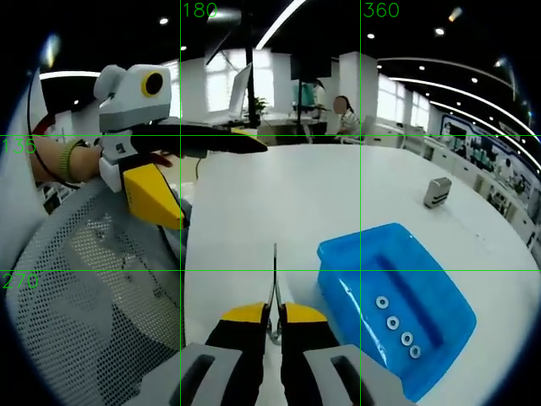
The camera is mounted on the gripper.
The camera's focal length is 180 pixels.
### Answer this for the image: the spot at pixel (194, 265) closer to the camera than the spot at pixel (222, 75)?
yes

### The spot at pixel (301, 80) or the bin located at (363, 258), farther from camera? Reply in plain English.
From the camera's viewpoint, the farther of the spot at pixel (301, 80) and the bin located at (363, 258) is the spot at pixel (301, 80).

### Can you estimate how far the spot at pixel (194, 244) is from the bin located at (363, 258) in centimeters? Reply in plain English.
The 3D distance between the bin located at (363, 258) and the spot at pixel (194, 244) comes to 22.6 centimeters.

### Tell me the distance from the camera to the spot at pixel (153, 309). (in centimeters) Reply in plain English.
By my estimate, the spot at pixel (153, 309) is 13.1 centimeters from the camera.

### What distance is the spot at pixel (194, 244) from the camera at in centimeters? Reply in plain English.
The depth of the spot at pixel (194, 244) is 23.8 centimeters.

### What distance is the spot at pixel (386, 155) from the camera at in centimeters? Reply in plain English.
From the lens, the spot at pixel (386, 155) is about 65.5 centimeters away.

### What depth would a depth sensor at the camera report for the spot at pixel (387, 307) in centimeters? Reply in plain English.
The spot at pixel (387, 307) has a depth from the camera of 14.4 centimeters.

